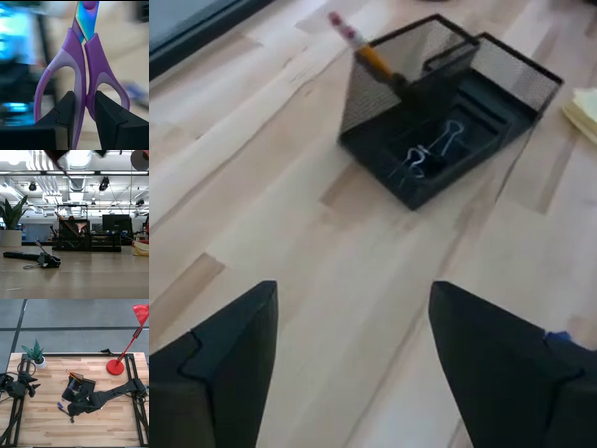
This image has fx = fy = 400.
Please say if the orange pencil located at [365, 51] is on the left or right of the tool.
Relative to the end effector, the orange pencil located at [365, 51] falls on the right.
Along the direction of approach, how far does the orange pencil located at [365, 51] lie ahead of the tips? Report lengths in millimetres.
In the gripper's forward direction, the gap from the tips to the orange pencil located at [365, 51] measures 246 mm.
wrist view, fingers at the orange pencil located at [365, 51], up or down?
For the fingers to point right at the orange pencil located at [365, 51], the wrist-cam view says move up.
